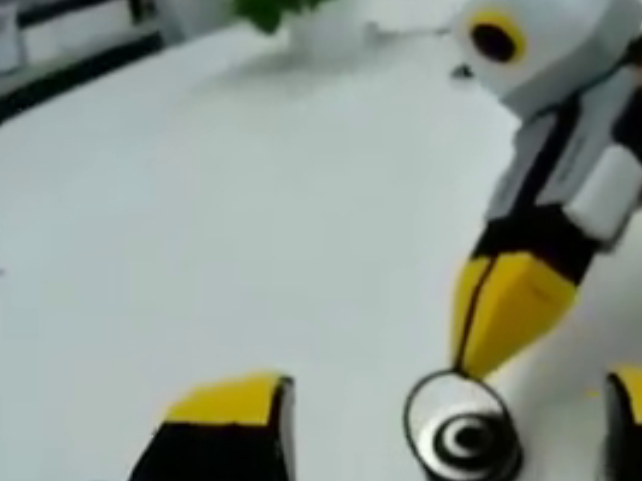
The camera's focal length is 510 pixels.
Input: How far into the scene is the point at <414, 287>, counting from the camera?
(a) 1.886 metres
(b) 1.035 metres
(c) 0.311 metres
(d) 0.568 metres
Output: (c)
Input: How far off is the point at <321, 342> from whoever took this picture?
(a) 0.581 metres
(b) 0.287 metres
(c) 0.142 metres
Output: (b)
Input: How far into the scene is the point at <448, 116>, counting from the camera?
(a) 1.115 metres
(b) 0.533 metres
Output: (b)
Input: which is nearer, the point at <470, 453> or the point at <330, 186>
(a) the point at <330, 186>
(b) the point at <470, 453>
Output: (b)
